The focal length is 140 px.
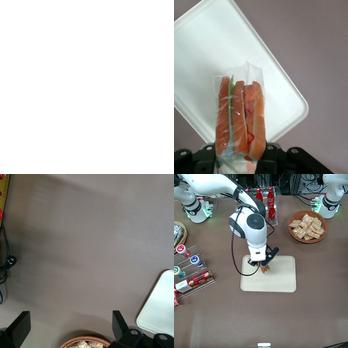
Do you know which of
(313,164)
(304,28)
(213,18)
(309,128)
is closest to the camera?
(313,164)

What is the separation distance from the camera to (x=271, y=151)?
0.334 ft

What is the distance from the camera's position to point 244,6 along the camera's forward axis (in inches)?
13.37

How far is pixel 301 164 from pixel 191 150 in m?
0.353

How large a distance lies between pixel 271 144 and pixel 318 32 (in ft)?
1.154

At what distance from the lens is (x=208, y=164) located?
8.1cm

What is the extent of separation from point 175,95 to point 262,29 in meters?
0.273

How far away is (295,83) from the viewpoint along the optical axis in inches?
14.84

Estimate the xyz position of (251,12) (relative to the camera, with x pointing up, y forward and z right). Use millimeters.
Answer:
(186, 343, -24)

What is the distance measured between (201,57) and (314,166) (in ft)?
1.074

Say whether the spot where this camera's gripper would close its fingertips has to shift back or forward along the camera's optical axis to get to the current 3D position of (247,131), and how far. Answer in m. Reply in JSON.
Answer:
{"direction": "back", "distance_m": 0.038}

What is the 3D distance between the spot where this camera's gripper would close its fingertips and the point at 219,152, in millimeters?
53

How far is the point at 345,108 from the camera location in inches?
15.97

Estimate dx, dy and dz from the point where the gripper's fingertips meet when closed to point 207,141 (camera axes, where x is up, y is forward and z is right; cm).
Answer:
(-8.8, 20.0, -12.0)

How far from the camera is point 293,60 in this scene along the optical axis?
0.370 meters

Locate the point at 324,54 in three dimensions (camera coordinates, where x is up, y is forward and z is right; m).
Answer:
(0.088, 0.382, 0.169)

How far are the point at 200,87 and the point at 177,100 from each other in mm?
66

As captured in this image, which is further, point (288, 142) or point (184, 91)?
point (288, 142)

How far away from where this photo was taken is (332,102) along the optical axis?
39.8cm

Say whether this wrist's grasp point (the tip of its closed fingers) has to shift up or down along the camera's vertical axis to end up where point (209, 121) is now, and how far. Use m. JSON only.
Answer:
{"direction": "down", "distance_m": 0.036}

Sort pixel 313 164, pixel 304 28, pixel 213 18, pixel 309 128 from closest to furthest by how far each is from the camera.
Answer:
pixel 313 164, pixel 213 18, pixel 304 28, pixel 309 128

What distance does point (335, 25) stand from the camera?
379mm

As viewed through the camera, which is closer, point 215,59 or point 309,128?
point 215,59

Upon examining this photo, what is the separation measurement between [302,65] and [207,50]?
0.245m

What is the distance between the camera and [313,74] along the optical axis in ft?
1.255

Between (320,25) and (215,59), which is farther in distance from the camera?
(320,25)

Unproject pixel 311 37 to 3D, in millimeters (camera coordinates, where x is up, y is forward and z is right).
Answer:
(129, 372, 132)
